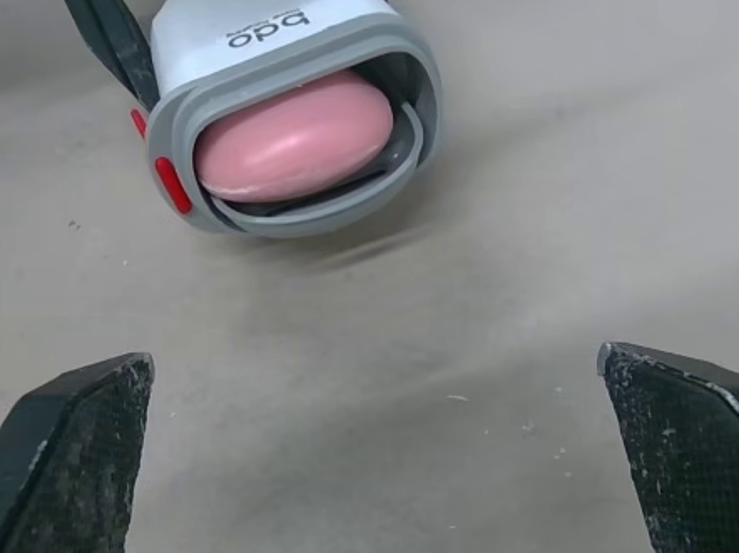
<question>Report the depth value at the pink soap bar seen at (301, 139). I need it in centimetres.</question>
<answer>around 14.7 centimetres</answer>
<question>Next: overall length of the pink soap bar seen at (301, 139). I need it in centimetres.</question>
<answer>around 4.7 centimetres</answer>
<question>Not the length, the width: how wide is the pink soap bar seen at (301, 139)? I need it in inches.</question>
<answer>around 0.9 inches</answer>
